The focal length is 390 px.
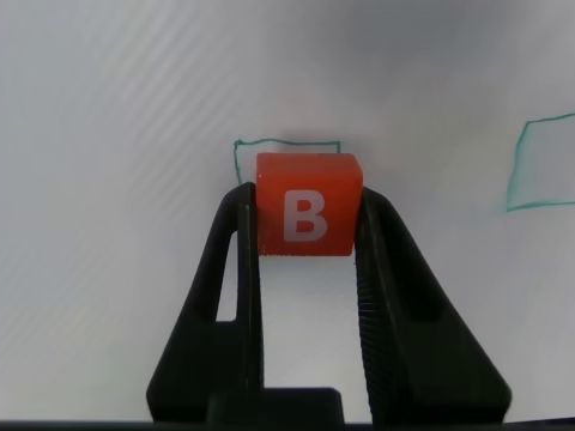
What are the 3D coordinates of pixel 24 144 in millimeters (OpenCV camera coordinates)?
(-99, -27, 140)

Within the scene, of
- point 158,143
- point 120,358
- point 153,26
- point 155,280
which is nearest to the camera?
point 153,26

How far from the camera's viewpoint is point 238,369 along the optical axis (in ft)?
0.233

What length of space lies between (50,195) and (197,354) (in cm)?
11.6

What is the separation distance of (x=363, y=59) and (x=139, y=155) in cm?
8.9

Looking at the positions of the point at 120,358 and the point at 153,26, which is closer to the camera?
the point at 153,26

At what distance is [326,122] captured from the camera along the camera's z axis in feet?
0.470

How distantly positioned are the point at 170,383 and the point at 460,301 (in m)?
0.166

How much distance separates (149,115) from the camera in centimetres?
13.8

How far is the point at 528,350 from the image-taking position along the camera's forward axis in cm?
21.6

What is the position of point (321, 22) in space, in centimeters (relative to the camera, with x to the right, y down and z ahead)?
(1.1, -6.3, 12.6)

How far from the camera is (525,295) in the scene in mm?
195

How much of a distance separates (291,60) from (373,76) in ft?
0.095

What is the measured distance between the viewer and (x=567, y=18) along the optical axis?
13.0 cm

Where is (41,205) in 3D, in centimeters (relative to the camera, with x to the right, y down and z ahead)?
(-10.1, -0.4, 15.3)

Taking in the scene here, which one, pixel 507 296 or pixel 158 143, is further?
pixel 507 296

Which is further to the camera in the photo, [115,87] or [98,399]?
[98,399]

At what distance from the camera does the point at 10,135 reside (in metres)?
0.138

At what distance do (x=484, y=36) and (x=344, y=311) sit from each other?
130mm

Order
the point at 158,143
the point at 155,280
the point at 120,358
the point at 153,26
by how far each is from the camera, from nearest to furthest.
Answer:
the point at 153,26, the point at 158,143, the point at 155,280, the point at 120,358

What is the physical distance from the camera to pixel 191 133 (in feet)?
0.466

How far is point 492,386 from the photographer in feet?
0.223

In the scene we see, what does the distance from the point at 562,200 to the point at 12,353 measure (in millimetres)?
275
